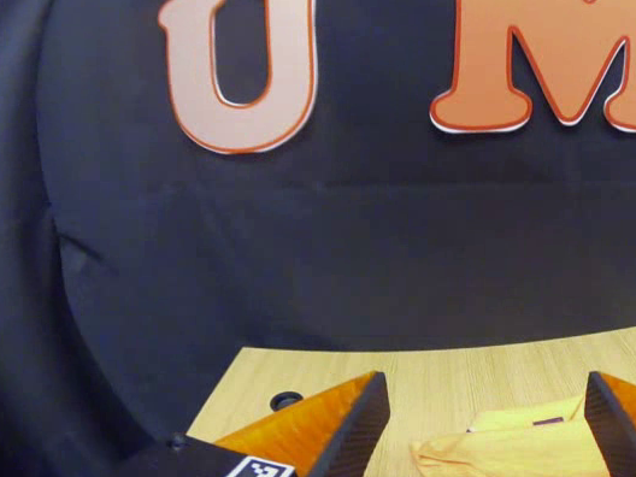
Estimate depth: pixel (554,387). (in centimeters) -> Pixel (554,387) sits about 44.6 cm away.
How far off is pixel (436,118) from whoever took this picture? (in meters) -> Somewhere near 0.437 m.
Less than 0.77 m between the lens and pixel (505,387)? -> Yes.
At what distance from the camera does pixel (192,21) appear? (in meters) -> That's 0.483 m.
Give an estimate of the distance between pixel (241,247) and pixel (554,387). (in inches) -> Approximately 21.1 in.
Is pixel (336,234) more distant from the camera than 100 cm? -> No.
